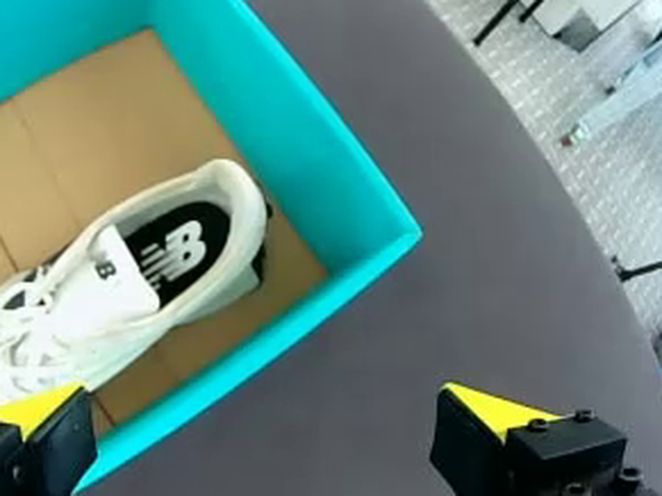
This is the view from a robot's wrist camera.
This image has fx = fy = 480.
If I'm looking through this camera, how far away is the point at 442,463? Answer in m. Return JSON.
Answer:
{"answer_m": 0.110}
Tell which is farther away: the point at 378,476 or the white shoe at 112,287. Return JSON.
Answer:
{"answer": "point at 378,476"}
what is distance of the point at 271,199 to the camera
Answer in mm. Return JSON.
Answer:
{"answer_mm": 394}
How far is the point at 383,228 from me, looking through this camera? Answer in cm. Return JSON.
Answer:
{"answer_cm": 29.5}
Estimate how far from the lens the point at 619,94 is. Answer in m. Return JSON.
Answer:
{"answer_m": 1.387}
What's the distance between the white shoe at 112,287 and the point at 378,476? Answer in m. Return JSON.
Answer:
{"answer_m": 0.272}
